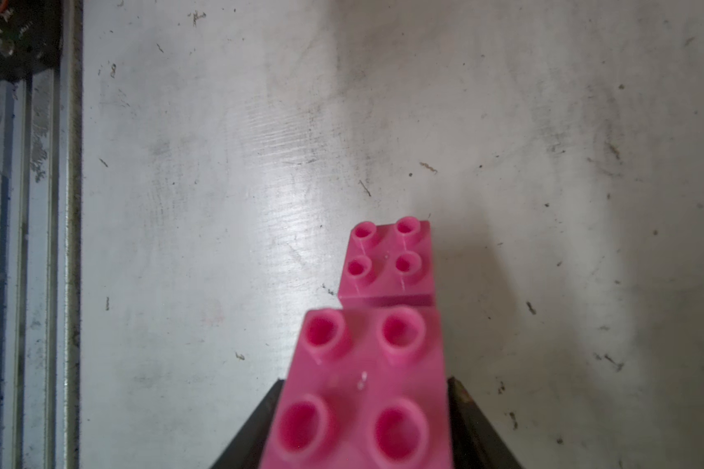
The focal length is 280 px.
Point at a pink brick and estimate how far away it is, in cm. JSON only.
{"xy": [388, 266], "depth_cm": 8.8}
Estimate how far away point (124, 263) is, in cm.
18.4
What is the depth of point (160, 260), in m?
0.18
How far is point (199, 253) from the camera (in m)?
0.17
